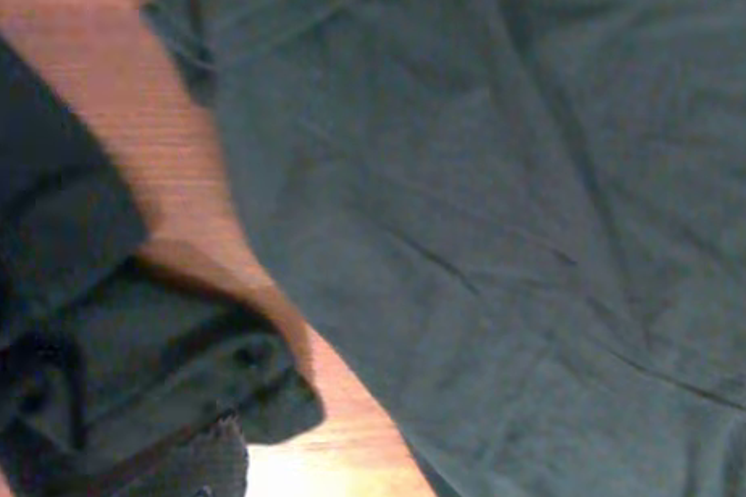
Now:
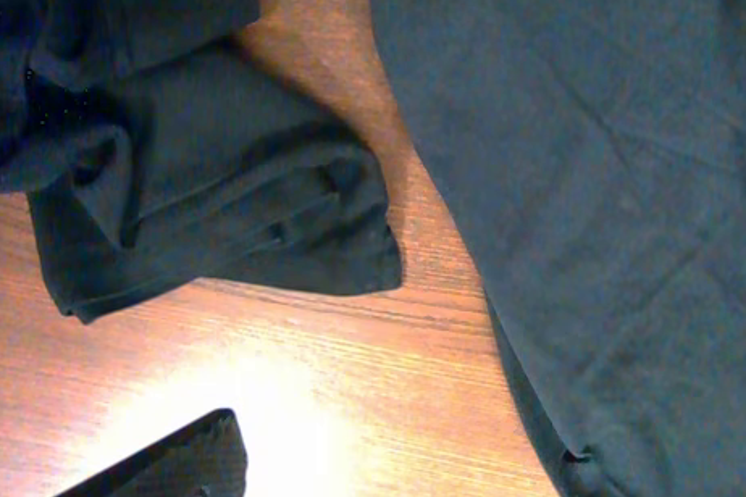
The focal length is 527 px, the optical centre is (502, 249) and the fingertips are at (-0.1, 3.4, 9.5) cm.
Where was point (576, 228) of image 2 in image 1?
[449, 352]
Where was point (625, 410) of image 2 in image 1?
[521, 475]
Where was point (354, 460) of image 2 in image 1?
out of view
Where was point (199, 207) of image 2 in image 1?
[138, 405]
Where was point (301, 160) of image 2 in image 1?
[217, 352]
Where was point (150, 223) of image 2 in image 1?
[97, 426]
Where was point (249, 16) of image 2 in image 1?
[141, 239]
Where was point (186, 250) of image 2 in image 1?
[134, 438]
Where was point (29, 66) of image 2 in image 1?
out of view
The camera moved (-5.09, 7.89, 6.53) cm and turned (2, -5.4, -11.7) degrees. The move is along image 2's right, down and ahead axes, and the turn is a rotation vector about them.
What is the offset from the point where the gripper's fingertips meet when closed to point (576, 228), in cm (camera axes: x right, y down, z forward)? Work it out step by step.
In image 1: (449, 352)
Lens distortion: small
Corrected for the turn = (449, 352) rotated by (-2, 5.4, 11.7) degrees = (477, 362)
Shift in y = 362 - 228 = 134 px
Pixels from centre = 362 - 249 = 113 px
Depth = (focal length * move down - pixels from centre * move ahead) / shift = (527 * 7.89 - 113 * 6.53) / 134 = (4158.03 - 737.89) / 134 = 3420.14 / 134 = 25.5 cm
Right of the camera = (x - centre x) * depth / focal length = (576 - 502) * 25.5 / 527 = 3.6 cm
Down from the camera = (y - centre y) * depth / focal length = (228 - 249) * 25.5 / 527 = -1.0 cm
Offset = (right, down, depth) - fingertips = (3.6, -1.0, 25.5) - (-0.1, 3.4, 9.5) = (3.7, -4.4, 16.0) cm
Between the fingers? no
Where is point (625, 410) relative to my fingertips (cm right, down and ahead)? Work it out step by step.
In image 1: (521, 475)
Lens distortion: small
Corrected for the turn = (521, 475) rotated by (-2, 5.4, 11.7) degrees = (522, 502)
Shift in x = 522 - 625 = -103 px
Pixels from centre = 522 - 502 = 20 px
Depth = (focal length * move right - pixels from centre * move ahead) / shift = (527 * (-5.09) - 20 * 6.53) / (-103) = (-2682.43 - 130.6) / (-103) = -2813.03 / (-103) = 27.3 cm
Right of the camera = (x - centre x) * depth / focal length = (625 - 502) * 27.3 / 527 = 6.4 cm
Down from the camera = (y - centre y) * depth / focal length = (410 - 249) * 27.3 / 527 = 8.3 cm
Offset = (right, down, depth) - fingertips = (6.4, 8.3, 27.3) - (-0.1, 3.4, 9.5) = (6.5, 4.9, 17.8) cm
Between the fingers? no
